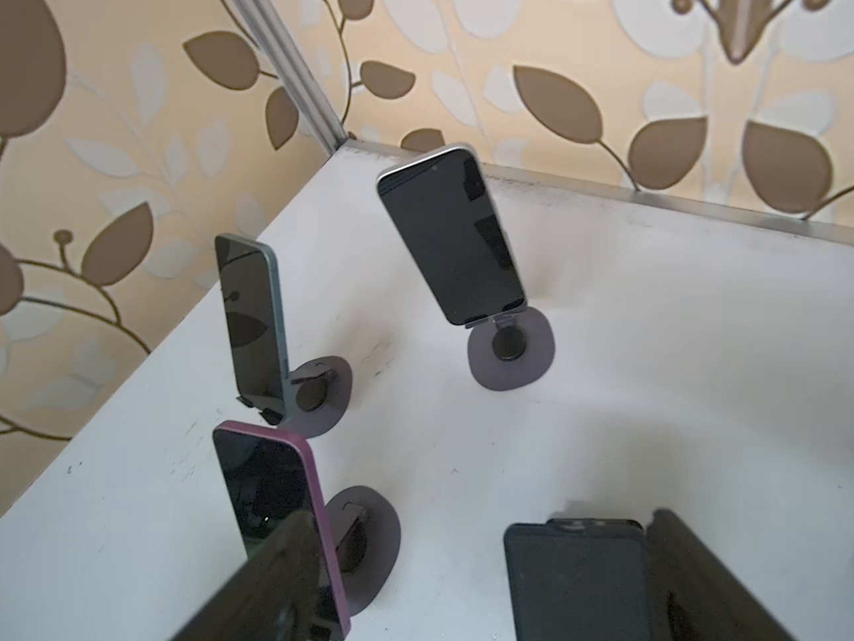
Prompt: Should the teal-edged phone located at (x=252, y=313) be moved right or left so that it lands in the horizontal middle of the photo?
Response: right

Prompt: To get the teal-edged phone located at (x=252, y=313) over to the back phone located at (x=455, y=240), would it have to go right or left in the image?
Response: right

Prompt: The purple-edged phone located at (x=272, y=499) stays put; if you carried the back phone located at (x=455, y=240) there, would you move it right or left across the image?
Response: left

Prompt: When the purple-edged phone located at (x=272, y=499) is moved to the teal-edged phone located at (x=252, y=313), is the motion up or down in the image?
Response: up

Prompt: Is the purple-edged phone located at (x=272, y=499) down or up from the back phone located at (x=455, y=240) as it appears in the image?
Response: down

